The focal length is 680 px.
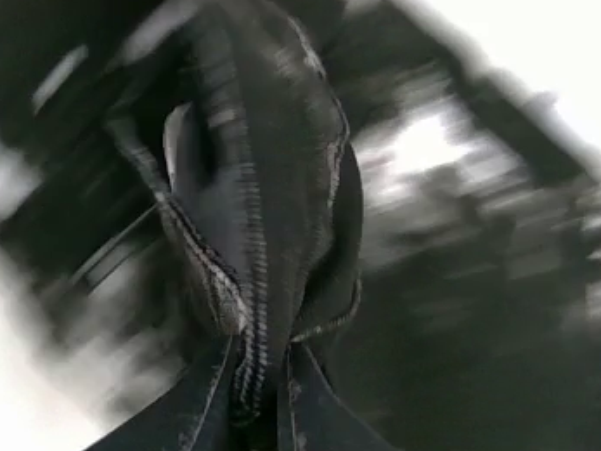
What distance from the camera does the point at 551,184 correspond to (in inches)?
11.95

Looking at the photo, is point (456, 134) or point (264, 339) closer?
point (264, 339)

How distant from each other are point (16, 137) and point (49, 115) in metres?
0.013

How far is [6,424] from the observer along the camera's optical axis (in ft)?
0.833

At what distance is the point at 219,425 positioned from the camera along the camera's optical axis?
9.8cm

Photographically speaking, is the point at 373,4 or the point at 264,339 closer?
the point at 264,339

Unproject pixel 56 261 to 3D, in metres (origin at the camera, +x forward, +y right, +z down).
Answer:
(0.222, -0.081, 0.012)

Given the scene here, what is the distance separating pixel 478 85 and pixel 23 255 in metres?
0.196

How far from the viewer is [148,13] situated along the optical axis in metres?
0.218

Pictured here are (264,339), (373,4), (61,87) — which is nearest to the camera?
(264,339)

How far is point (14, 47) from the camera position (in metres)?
0.216

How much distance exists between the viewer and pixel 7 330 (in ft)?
0.824

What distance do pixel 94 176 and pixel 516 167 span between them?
0.585ft

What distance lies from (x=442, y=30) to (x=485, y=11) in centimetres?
3.7

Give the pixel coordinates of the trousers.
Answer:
(260, 179)

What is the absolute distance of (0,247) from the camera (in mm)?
228

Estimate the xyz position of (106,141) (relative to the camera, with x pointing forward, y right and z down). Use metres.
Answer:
(0.220, -0.063, -0.027)

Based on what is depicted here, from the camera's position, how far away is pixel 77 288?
22.2cm
